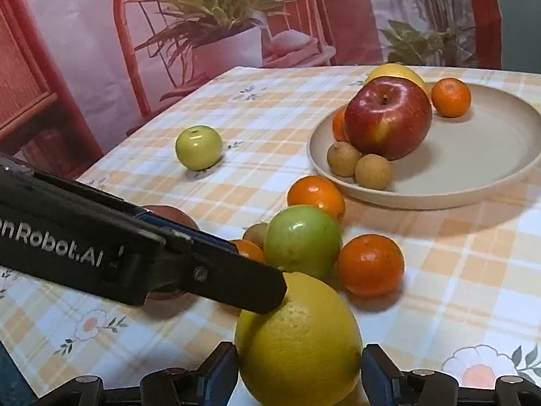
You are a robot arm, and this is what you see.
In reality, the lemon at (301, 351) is 4.7 cm wide.
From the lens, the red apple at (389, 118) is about 27.0 cm away.
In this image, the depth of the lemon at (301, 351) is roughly 13.1 cm.
